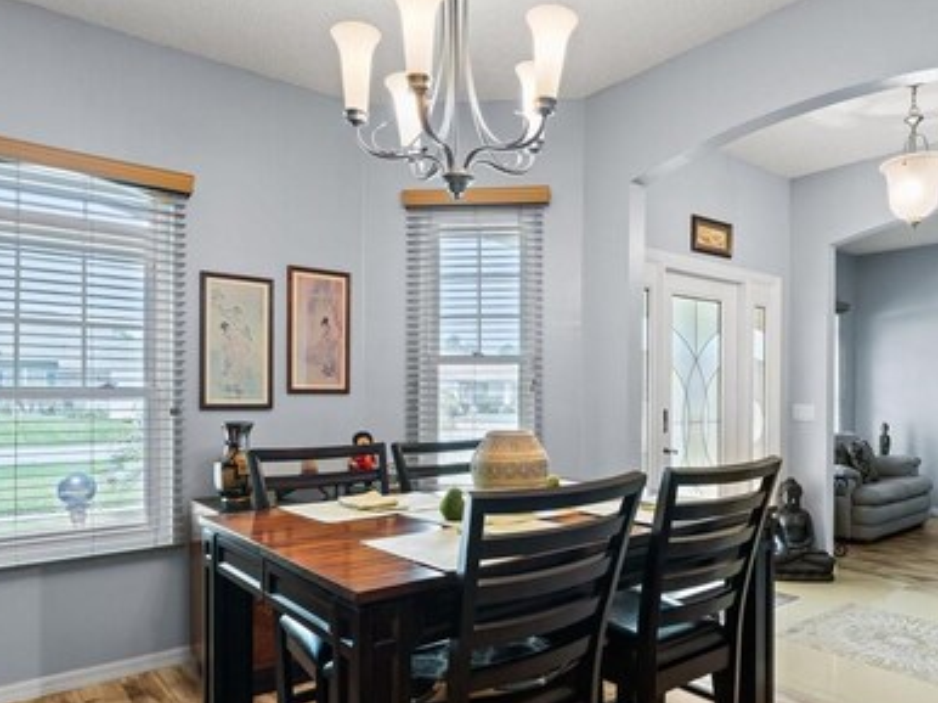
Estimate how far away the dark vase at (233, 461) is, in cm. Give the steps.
Endpoints: (234, 420), (232, 502)
Real size ≈ 35.8 cm
Size in pixels = √((234 - 232)² + (502 - 420)²) = 82 px
Focal length ≈ 710 px
Depth = focal length × real size / size in pixels = 710 × 35.8 / 82 = 310.0 cm
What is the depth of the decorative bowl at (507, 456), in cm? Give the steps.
Endpoints: (470, 463), (549, 463)
Real size ≈ 22.1 cm
Size in pixels = 549 - 470 = 79 px
Depth = focal length × real size / size in pixels = 710 × 22.1 / 79 = 198.6 cm
